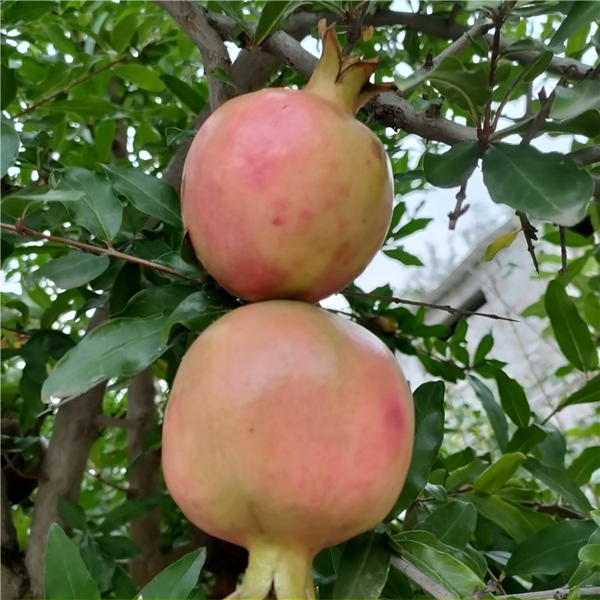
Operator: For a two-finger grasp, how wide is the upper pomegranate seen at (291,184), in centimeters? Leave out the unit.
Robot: 7.5
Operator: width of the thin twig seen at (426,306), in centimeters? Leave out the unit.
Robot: 0.2
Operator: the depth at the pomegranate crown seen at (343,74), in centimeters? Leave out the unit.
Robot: 35.0
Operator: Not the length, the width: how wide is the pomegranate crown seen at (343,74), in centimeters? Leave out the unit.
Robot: 2.7
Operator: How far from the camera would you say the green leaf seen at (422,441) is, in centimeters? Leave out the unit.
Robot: 40.5
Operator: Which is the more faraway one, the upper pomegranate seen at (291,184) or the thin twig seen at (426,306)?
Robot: thin twig
